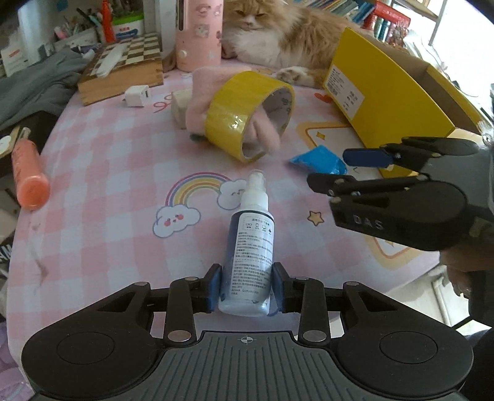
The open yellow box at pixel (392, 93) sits 194 mm from the camera.
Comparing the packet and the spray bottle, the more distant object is the packet.
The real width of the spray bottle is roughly 29 mm.
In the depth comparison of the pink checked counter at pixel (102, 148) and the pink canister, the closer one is the pink checked counter.
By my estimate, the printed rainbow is 205 mm from the camera.
